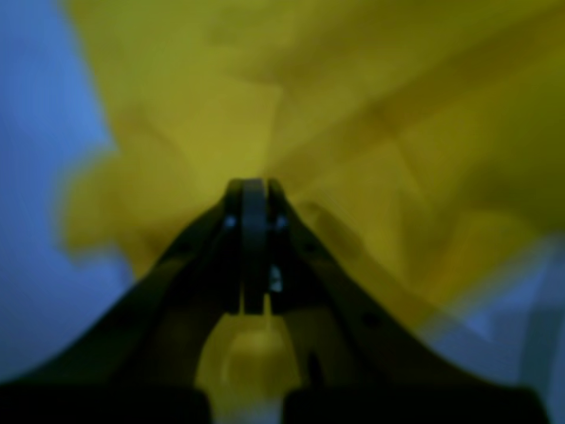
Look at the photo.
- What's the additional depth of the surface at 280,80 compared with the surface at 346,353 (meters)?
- ~0.093 m
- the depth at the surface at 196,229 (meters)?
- ~0.092 m
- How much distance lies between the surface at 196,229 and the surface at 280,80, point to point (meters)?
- ~0.096 m
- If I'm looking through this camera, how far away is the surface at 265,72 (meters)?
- ~0.157 m
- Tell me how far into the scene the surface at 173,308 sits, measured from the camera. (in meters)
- ~0.068 m
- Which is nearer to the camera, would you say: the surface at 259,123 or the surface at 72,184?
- The surface at 259,123
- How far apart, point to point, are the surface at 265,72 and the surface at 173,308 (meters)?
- ~0.127 m
